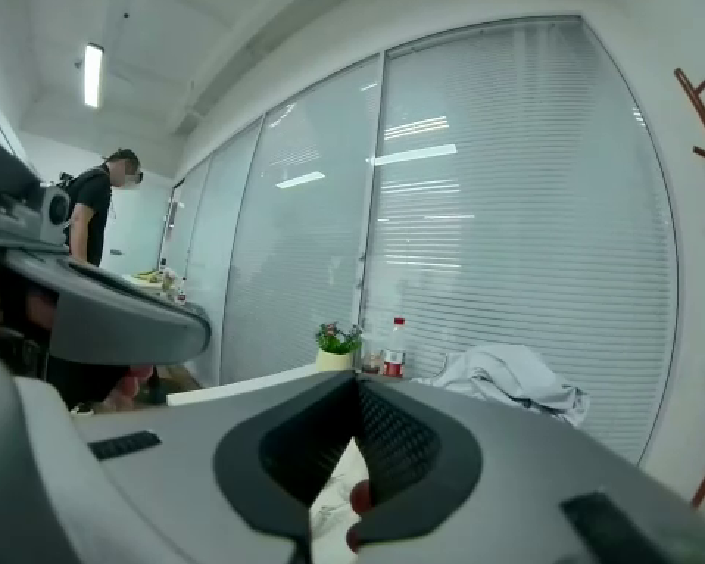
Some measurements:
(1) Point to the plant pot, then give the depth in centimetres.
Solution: x=333, y=349, 74.7 centimeters
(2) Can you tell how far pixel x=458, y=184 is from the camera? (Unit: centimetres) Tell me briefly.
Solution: Maybe 67.8 centimeters.
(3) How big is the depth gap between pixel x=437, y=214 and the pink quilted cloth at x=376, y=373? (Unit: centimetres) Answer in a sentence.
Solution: The camera can't see the pink quilted cloth from here.
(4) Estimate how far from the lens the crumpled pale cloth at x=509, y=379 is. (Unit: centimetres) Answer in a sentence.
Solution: It's 43.0 centimeters away.
